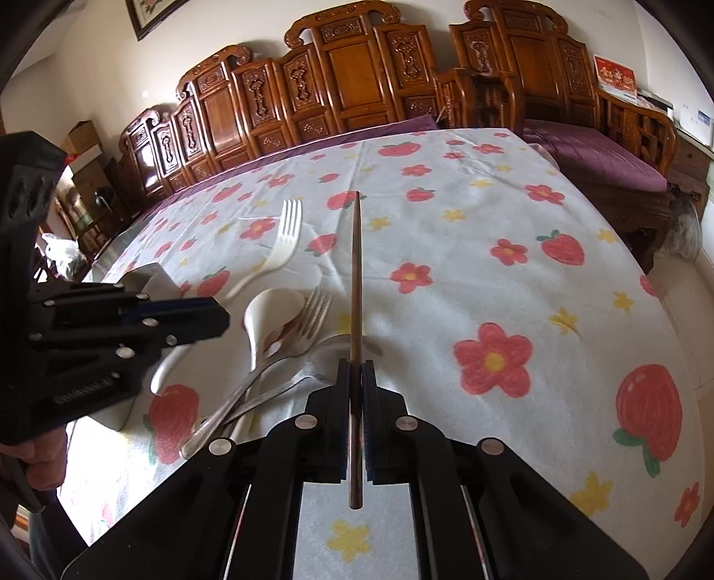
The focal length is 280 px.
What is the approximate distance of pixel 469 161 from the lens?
0.35 m

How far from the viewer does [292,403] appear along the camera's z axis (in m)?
0.17

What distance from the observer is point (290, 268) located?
0.895 feet

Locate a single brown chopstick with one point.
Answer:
(355, 267)

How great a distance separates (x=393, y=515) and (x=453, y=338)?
0.391 feet

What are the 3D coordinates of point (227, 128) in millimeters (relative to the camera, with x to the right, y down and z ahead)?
(-648, -874, 1077)

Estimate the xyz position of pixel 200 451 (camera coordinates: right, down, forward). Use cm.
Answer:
(-4.4, 4.3, 6.0)

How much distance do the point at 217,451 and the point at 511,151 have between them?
509 mm

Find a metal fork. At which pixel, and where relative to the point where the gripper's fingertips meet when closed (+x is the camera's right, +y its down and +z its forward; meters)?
[285, 344], offset (-0.055, -0.003, 0.078)

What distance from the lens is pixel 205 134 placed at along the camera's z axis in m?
1.10

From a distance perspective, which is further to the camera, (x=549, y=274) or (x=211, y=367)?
(x=211, y=367)

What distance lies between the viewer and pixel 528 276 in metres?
0.19

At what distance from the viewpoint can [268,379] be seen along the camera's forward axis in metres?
0.19

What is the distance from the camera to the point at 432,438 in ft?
0.23

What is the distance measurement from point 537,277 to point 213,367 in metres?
0.28

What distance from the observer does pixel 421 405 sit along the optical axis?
6.02 inches

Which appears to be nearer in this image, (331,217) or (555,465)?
(555,465)

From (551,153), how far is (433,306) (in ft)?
2.17

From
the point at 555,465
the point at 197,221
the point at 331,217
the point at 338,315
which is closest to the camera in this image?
the point at 555,465

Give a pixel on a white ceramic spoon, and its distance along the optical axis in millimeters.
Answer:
(272, 308), 210 millimeters
